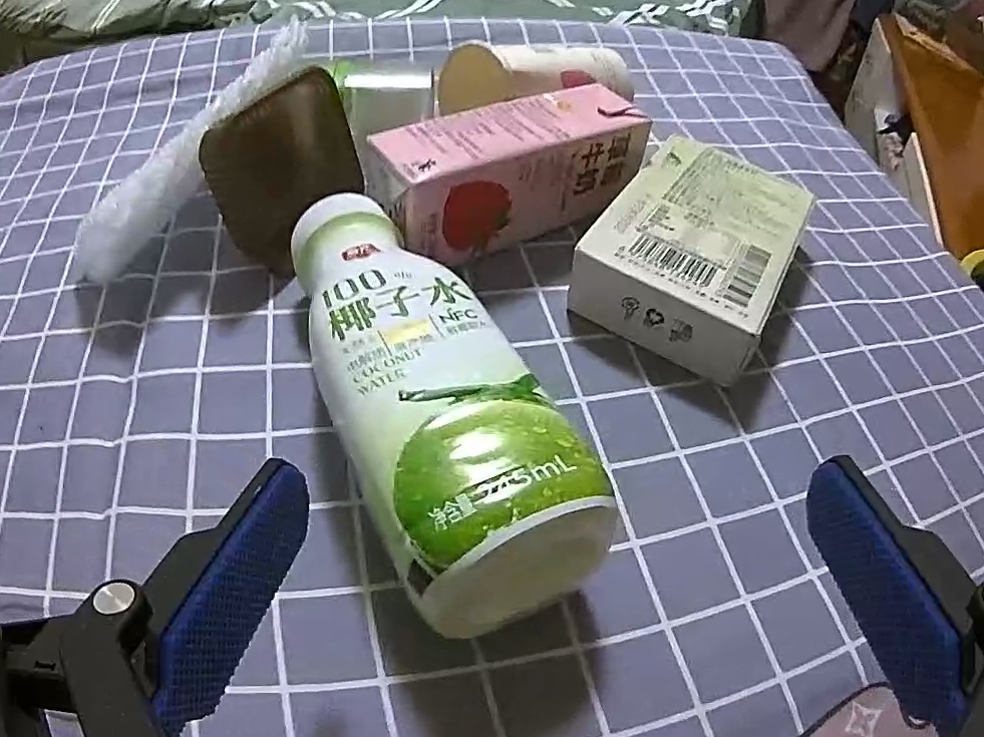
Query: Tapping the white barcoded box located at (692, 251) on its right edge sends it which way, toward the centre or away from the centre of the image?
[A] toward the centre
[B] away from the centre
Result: [A]
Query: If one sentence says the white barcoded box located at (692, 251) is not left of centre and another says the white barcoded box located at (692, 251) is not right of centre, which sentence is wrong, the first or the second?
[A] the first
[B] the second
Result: [B]
